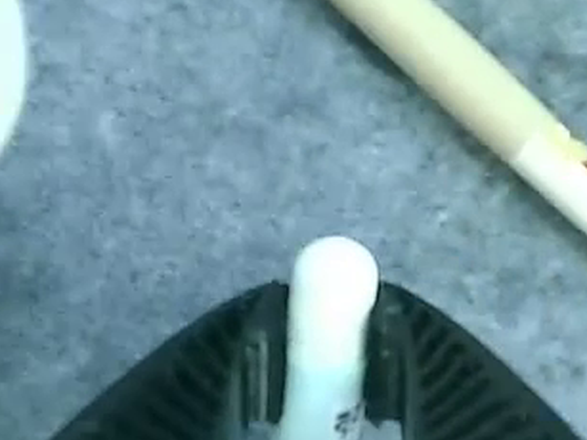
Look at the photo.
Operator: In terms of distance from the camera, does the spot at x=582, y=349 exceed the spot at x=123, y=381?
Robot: yes
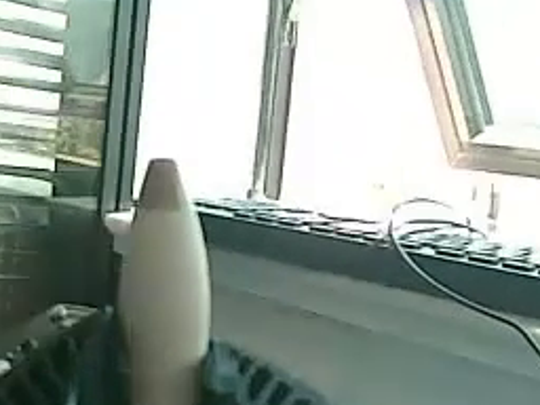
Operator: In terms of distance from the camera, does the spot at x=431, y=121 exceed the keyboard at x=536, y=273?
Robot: yes
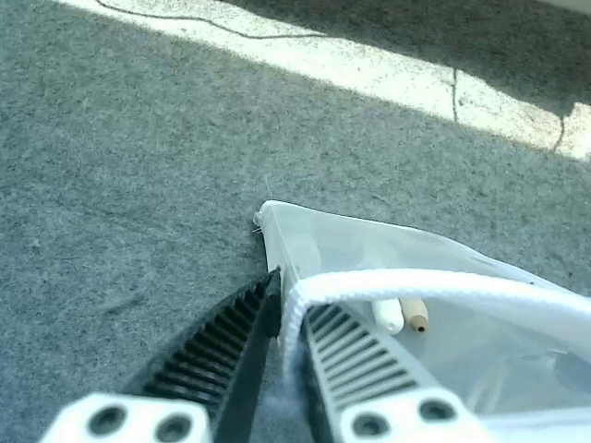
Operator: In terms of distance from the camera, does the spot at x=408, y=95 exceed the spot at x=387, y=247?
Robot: yes
